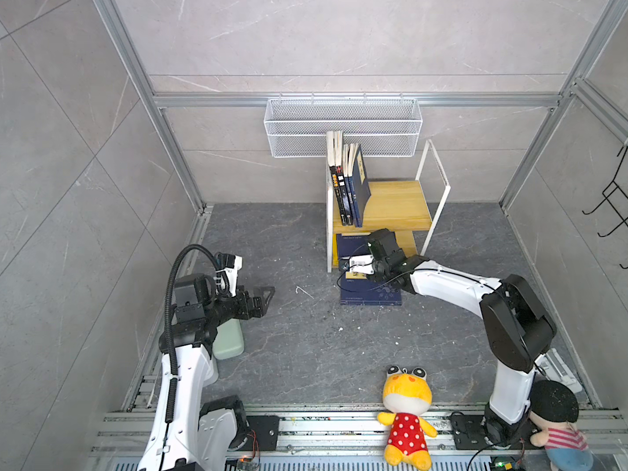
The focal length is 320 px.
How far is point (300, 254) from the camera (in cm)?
109.2
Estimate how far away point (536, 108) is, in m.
0.981
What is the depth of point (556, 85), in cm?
92.9
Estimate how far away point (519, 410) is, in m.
0.615
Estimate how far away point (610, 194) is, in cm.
78.3
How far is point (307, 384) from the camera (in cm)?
82.2
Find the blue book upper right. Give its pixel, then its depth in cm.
(349, 150), 81.6 cm
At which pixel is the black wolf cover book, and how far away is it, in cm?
(343, 185), 77.7 cm
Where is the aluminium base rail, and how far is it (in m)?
(317, 443), 0.741 m
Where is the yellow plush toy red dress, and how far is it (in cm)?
(406, 394), 73.6 cm
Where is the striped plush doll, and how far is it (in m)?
(566, 447), 0.678 m
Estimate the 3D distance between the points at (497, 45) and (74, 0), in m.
0.996
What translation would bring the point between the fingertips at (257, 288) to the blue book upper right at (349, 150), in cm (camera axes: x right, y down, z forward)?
23.1, -35.0, 1.3
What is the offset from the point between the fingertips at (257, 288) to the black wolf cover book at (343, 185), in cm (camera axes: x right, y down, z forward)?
21.3, -25.6, -2.5
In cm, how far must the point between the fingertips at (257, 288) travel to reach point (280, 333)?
18.1
